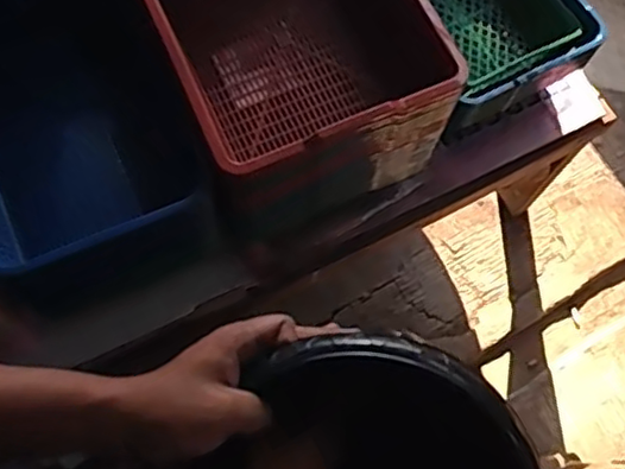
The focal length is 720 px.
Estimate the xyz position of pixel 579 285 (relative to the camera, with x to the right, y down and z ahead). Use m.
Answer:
(0.563, 0.107, 1.518)

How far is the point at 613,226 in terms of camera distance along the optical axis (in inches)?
61.31

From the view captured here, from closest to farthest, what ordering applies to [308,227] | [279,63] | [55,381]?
[55,381] < [279,63] < [308,227]

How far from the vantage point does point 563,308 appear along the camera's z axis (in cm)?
151.2

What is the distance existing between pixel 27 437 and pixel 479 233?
3.957 feet

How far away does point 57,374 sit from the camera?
18.35 inches

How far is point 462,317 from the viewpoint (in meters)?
1.478

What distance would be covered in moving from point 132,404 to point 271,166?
0.367 metres

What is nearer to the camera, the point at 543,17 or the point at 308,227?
the point at 308,227

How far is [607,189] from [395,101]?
3.221 feet

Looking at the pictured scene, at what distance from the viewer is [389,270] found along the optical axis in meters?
1.507

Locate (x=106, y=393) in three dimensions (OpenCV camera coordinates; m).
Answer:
(-0.129, 0.099, 0.458)

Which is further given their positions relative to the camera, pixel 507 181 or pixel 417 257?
pixel 417 257

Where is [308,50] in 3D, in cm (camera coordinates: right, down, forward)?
(-0.5, -23.1, 89.1)

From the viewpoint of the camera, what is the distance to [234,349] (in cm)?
47.2

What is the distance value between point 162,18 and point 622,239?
113.0 centimetres

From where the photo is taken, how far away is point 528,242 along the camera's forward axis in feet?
5.016

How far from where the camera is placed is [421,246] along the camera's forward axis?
1510 millimetres

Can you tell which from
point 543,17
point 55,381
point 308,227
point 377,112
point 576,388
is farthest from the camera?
point 576,388

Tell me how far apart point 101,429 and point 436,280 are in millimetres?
1120

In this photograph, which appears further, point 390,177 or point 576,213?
point 576,213

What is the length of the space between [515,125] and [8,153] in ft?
2.436

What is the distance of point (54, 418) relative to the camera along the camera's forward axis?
1.469 feet
